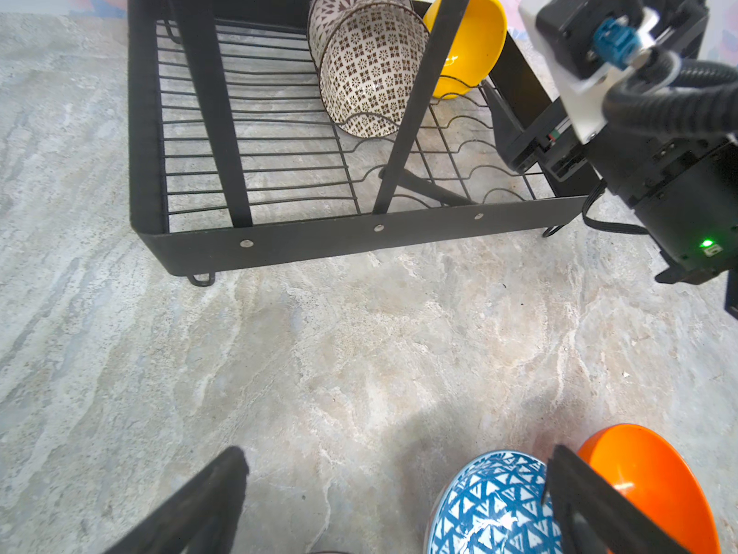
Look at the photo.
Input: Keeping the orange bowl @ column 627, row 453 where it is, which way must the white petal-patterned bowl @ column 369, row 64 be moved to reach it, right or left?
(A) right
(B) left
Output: (A) right
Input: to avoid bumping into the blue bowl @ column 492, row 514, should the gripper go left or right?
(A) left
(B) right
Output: (A) left
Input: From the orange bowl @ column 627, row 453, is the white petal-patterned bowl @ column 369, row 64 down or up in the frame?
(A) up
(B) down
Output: (A) up
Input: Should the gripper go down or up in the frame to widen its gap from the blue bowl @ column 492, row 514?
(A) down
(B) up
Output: (B) up
